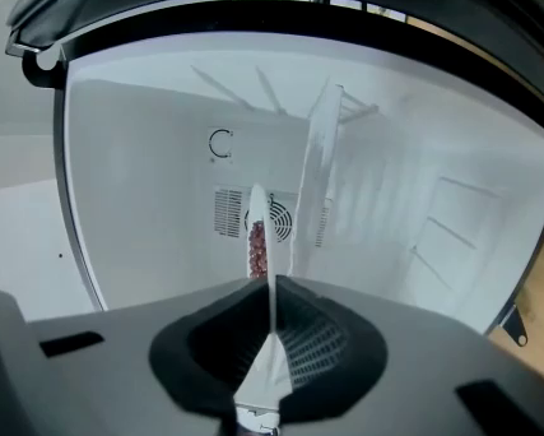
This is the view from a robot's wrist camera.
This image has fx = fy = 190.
1. So which is further, the point at (120, 274) or the point at (409, 242)?
The point at (409, 242)
2. Say which is more distant from the camera: the point at (298, 174) or the point at (193, 273).
The point at (193, 273)
3. Which is at a greater distance from the camera, the point at (255, 134) or the point at (203, 191)?
The point at (203, 191)
4. Which is closest to the camera between the fan grille at (280, 219) and the point at (101, 184)?
The point at (101, 184)
